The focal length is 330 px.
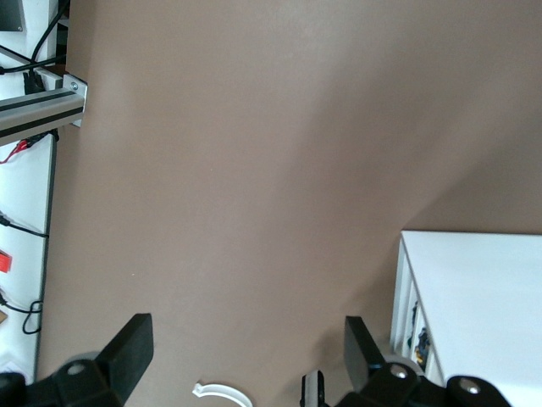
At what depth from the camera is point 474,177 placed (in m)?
0.481

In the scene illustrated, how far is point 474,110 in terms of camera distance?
1.444 ft

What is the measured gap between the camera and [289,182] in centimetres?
53.8

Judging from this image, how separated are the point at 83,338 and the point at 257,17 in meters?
0.866

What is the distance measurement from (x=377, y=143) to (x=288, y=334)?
44.1 cm

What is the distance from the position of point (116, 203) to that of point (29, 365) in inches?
27.34

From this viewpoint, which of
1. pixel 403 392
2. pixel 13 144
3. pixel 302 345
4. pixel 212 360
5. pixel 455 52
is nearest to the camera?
pixel 403 392

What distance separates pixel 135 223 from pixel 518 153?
2.115 feet

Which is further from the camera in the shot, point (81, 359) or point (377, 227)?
point (377, 227)

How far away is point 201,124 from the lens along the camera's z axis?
0.518 metres

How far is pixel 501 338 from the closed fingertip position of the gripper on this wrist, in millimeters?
306

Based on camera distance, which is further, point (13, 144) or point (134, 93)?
point (13, 144)

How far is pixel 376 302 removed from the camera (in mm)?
618

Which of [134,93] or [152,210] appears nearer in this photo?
[134,93]

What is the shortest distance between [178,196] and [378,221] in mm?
351

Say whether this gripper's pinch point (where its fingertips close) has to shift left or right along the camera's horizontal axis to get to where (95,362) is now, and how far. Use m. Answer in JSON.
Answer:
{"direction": "left", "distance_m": 0.050}

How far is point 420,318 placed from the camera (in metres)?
0.412

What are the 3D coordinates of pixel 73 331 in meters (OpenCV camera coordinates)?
(-0.517, 0.329, 0.839)

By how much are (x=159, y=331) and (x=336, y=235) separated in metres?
0.497

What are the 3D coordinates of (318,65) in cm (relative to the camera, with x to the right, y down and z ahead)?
(6.2, -19.1, 44.9)

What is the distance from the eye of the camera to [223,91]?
19.24 inches

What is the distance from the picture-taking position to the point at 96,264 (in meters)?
0.707

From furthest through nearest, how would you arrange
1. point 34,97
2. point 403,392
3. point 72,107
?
point 72,107
point 34,97
point 403,392

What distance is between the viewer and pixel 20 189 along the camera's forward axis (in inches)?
25.25

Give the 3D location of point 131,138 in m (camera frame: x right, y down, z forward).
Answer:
(-0.239, -0.112, 0.551)

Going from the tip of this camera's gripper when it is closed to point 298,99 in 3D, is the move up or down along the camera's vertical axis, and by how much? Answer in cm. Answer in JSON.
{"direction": "up", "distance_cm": 21.2}

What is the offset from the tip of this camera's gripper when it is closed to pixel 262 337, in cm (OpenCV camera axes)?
(-1.3, 22.9, 55.1)
